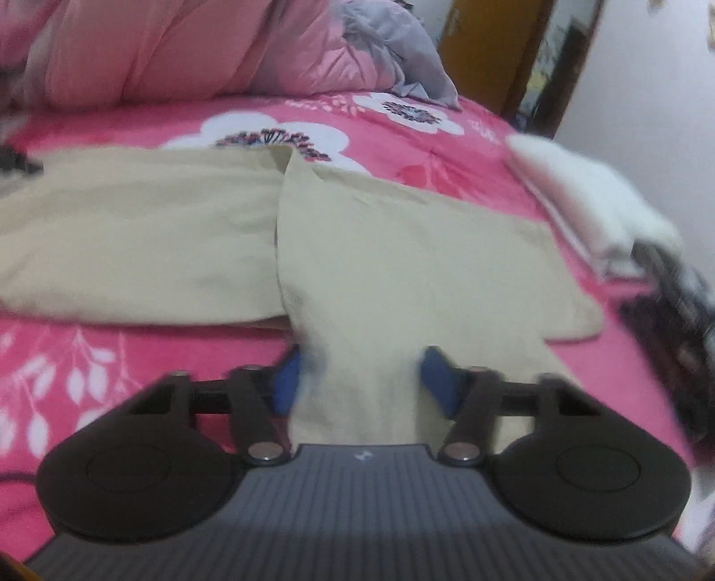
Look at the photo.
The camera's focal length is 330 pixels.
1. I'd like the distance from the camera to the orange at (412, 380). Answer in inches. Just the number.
Not in view.
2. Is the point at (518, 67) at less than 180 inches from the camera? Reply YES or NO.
YES.
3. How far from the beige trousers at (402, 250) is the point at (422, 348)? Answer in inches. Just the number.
3.5
